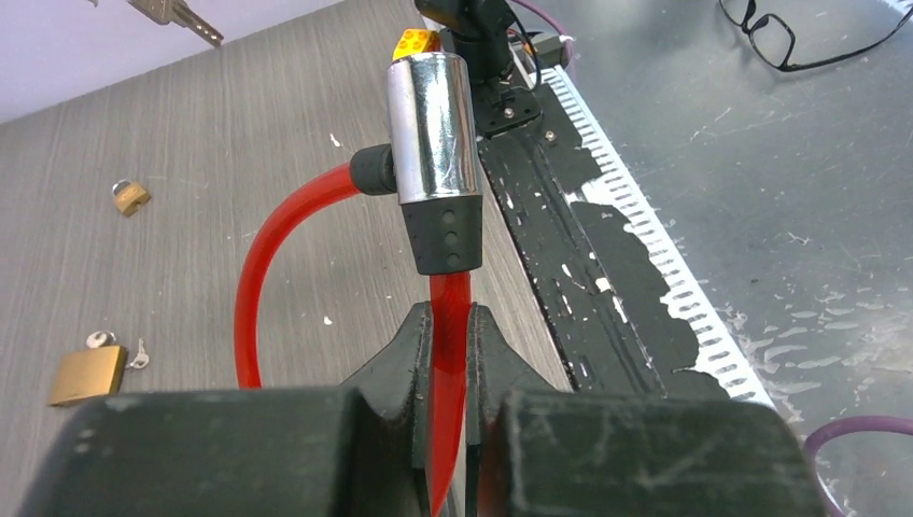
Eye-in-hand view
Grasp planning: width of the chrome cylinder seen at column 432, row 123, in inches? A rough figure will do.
1 inch.
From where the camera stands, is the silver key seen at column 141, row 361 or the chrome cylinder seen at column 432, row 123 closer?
The chrome cylinder.
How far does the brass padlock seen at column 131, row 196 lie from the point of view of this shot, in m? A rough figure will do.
0.56 metres.
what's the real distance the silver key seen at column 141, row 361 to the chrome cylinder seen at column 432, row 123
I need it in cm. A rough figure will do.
48 centimetres.
